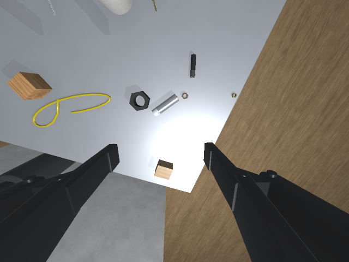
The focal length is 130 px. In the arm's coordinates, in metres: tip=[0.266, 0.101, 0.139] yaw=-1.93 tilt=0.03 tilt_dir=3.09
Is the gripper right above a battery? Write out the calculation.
Battery: pixel (165, 105)
Spot straight below the gripper: (166, 113)
Offset right in the image ≈ -0.003 m
Offset up in the image ≈ 0.021 m
Image right, in the arm's axes = (cos(yaw), sin(yaw)) = (cos(-1.93), sin(-1.93)) = (-0.352, -0.936)
Image up, in the arm's axes = (-sin(yaw), cos(yaw)) = (0.936, -0.352)
Move = offset right · image right + offset up · image up = -0.003 · (-0.352, -0.936) + 0.021 · (0.936, -0.352) = (0.021, -0.005) m
Target = tip + move = (0.266, 0.101) + (0.021, -0.005) = (0.287, 0.096) m
Length of the move = √(0.021² + (-0.005)²) = 0.022 m
Lined up (within 0.02 m)? 0.022 ≥ 0.02, so no
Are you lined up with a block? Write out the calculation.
Block: pixel (164, 170)
Spot straight below the gripper: (166, 113)
Offset right in the image ≈ -0.010 m
Offset up in the image ≈ -0.138 m
Image right, in the arm's axes = (cos(yaw), sin(yaw)) = (cos(-1.93), sin(-1.93)) = (-0.352, -0.936)
Image up, in the arm's axes = (-sin(yaw), cos(yaw)) = (0.936, -0.352)
Move = offset right · image right + offset up · image up = -0.010 · (-0.352, -0.936) + (-0.138) · (0.936, -0.352) = (-0.126, 0.058) m
Target = tip + move = (0.266, 0.101) + (-0.126, 0.058) = (0.140, 0.159) m
Length of the move = √((-0.126)² + 0.058²) = 0.139 m
Lined up (within 0.02 m)? 0.139 ≥ 0.02, so no
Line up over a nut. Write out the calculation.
Nut: pixel (186, 97)
Spot straight below the gripper: (166, 113)
Offset right in the image ≈ 0.045 m
Offset up in the image ≈ 0.038 m
Image right, in the arm's axes = (cos(yaw), sin(yaw)) = (cos(-1.93), sin(-1.93)) = (-0.352, -0.936)
Image up, in the arm's axes = (-sin(yaw), cos(yaw)) = (0.936, -0.352)
Move = offset right · image right + offset up · image up = 0.045 · (-0.352, -0.936) + 0.038 · (0.936, -0.352) = (0.020, -0.055) m
Target = tip + move = (0.266, 0.101) + (0.020, -0.055) = (0.286, 0.046) m
Length of the move = √(0.020² + (-0.055)²) = 0.059 m
Lined up before moving (within 0.02 m)? 0.059 ≥ 0.02, so no
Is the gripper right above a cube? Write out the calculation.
Cube: pixel (29, 86)
Spot straight below the gripper: (166, 113)
Offset right in the image ≈ -0.262 m
Offset up in the image ≈ 0.063 m
Image right, in the arm's axes = (cos(yaw), sin(yaw)) = (cos(-1.93), sin(-1.93)) = (-0.352, -0.936)
Image up, in the arm's axes = (-sin(yaw), cos(yaw)) = (0.936, -0.352)
Move = offset right · image right + offset up · image up = -0.262 · (-0.352, -0.936) + 0.063 · (0.936, -0.352) = (0.151, 0.223) m
Target = tip + move = (0.266, 0.101) + (0.151, 0.223) = (0.417, 0.324) m
Length of the move = √(0.151² + 0.223²) = 0.269 m
Lined up (within 0.02 m)? 0.269 ≥ 0.02, so no
